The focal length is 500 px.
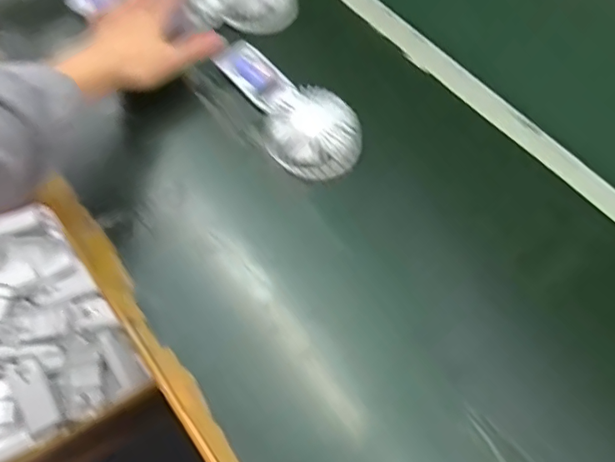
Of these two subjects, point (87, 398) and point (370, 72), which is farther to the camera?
point (87, 398)

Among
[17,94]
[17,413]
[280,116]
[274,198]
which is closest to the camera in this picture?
[17,94]

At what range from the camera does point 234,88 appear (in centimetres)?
53.9

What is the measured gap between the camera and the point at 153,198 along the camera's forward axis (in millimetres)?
485

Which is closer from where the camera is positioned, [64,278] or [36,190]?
[36,190]

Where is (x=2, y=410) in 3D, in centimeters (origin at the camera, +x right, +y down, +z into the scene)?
(-39.9, 23.5, 64.9)

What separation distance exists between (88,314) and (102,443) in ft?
0.582

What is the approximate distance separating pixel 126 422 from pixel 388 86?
0.500 m

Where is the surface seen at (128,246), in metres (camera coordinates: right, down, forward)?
(-0.176, 0.015, 0.488)

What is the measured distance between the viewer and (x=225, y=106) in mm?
545

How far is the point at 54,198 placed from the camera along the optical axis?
0.427m

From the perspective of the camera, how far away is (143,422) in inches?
23.11

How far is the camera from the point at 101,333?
2.255 ft

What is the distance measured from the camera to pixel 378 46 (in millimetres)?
582

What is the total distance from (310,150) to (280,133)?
0.033 metres

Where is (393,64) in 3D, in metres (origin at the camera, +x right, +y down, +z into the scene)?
(0.099, -0.191, 0.569)

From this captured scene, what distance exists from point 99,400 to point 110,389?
44 millimetres

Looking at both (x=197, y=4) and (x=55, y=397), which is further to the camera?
(x=55, y=397)

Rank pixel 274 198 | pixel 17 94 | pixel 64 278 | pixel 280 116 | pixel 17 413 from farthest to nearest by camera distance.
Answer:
pixel 64 278, pixel 17 413, pixel 274 198, pixel 280 116, pixel 17 94

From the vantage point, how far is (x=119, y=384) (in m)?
0.718

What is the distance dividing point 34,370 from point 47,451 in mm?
121

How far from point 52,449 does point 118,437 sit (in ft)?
0.283

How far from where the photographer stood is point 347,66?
599 millimetres
